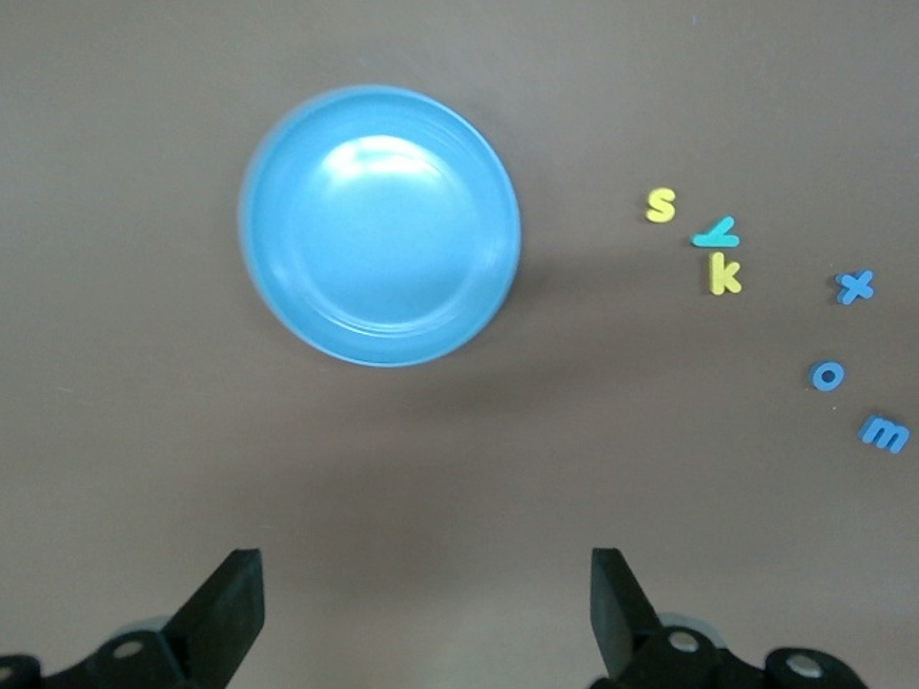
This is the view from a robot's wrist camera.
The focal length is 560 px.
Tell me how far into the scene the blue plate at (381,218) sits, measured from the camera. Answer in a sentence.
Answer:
The z-distance from the camera to the blue plate at (381,218) is 410 millimeters.
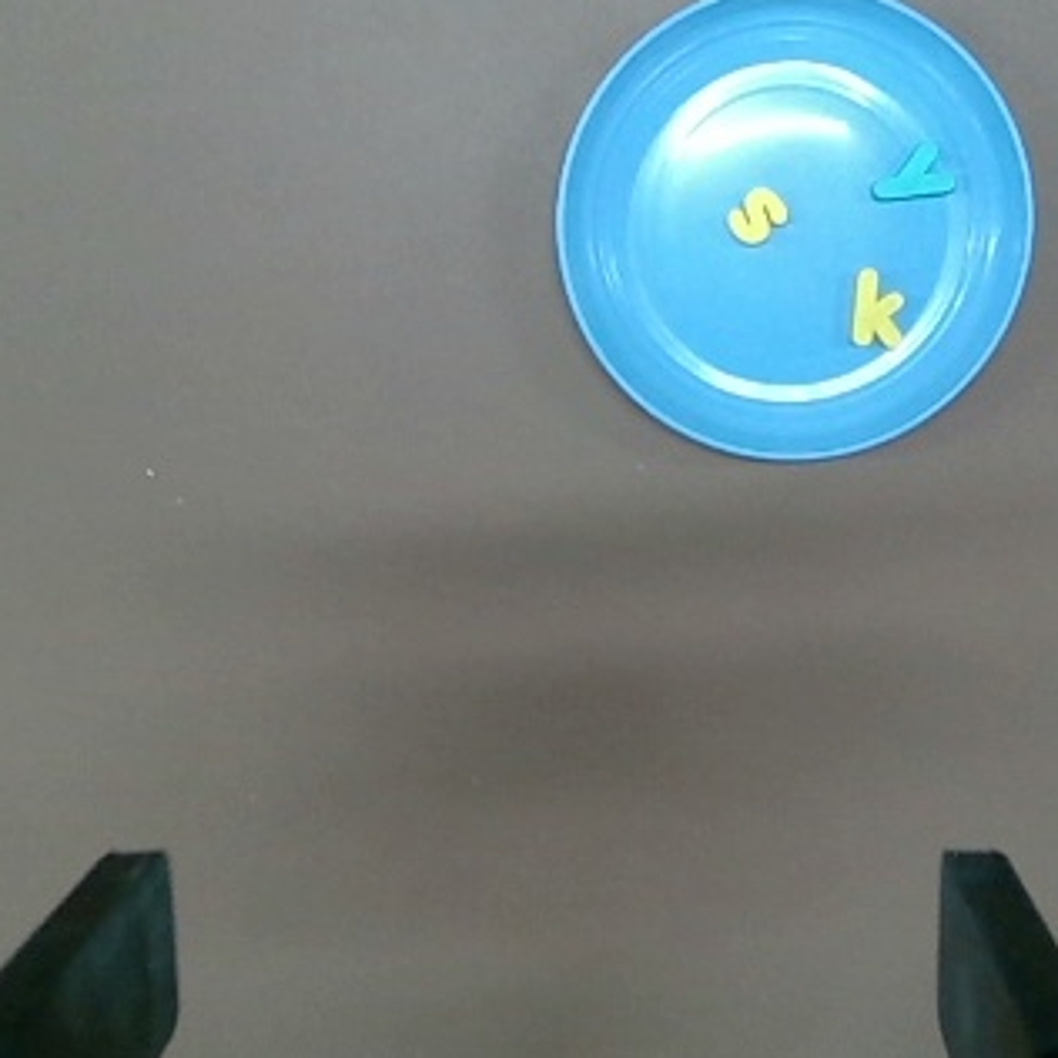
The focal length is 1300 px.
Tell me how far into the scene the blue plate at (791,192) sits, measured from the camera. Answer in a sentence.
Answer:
The z-distance from the camera to the blue plate at (791,192) is 551 millimeters.
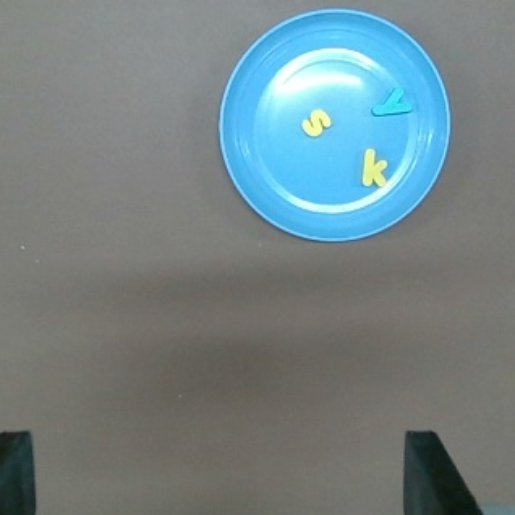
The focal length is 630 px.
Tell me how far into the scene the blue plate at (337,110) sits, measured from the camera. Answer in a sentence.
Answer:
The z-distance from the camera to the blue plate at (337,110) is 551 millimeters.
